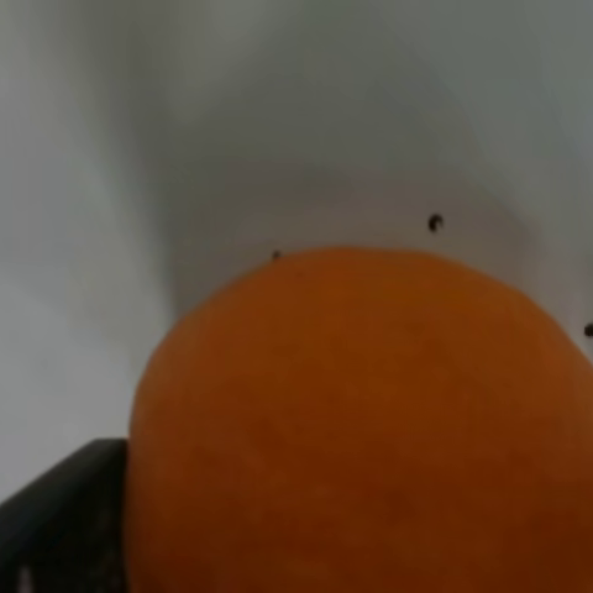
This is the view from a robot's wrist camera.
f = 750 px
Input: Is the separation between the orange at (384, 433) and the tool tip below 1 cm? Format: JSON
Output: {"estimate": false}
